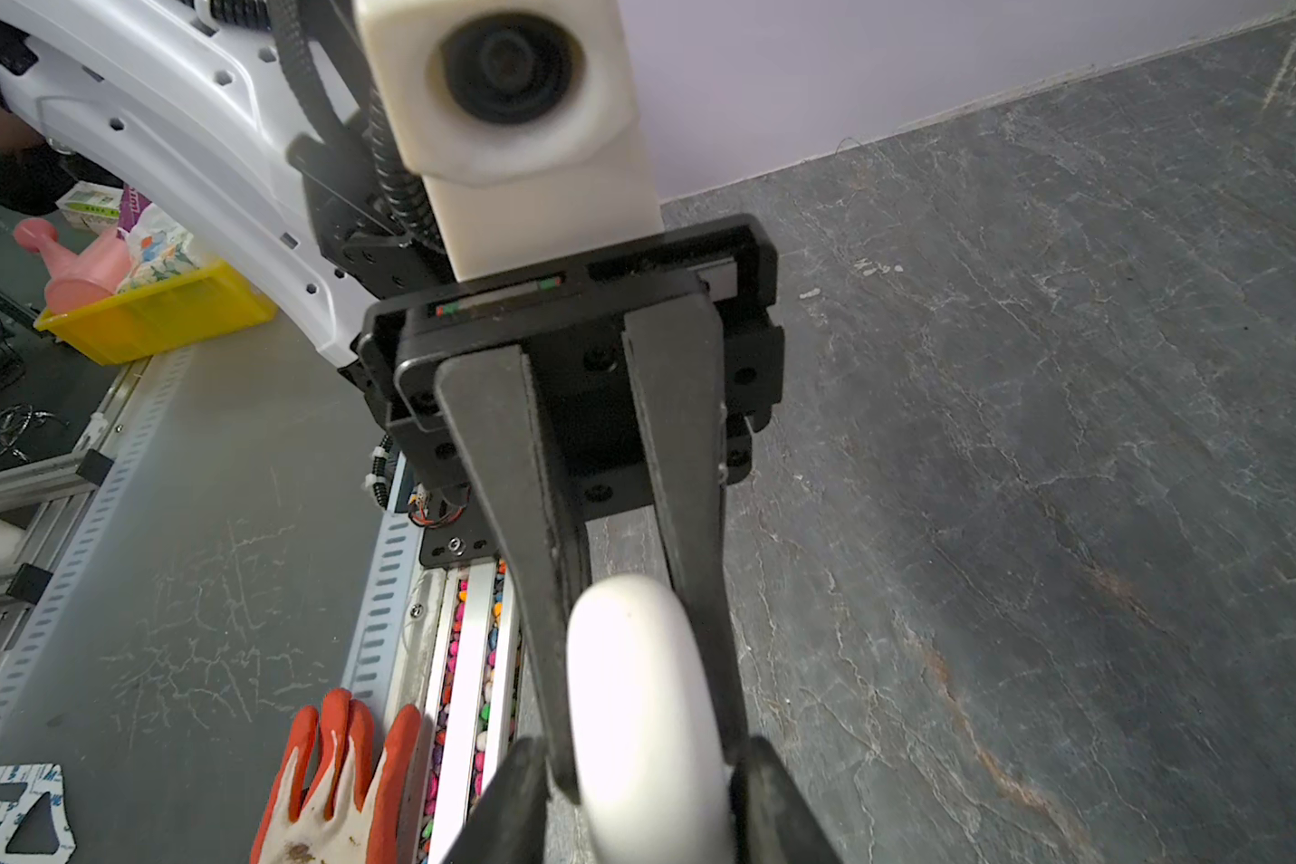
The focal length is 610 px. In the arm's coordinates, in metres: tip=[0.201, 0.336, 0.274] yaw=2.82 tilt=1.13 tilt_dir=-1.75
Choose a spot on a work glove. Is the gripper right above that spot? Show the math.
Work glove: pixel (332, 849)
Spot straight below the gripper: (787, 862)
Error right in the picture ≈ -0.251 m
Error up in the picture ≈ 0.010 m
Picture right, in the arm's axes = (cos(yaw), sin(yaw)) = (cos(2.82), sin(2.82)) = (-0.949, 0.316)
Picture up, in the arm's axes = (-sin(yaw), cos(yaw)) = (-0.316, -0.949)
Move = error right · picture right + error up · picture up = -0.251 · (-0.949, 0.316) + 0.010 · (-0.316, -0.949) = (0.235, -0.089) m
Target = tip + move = (0.201, 0.336) + (0.235, -0.089) = (0.436, 0.247) m
Length of the move = √(0.235² + (-0.089)²) = 0.251 m
Lined up (within 0.02 m)? 0.251 ≥ 0.02, so no
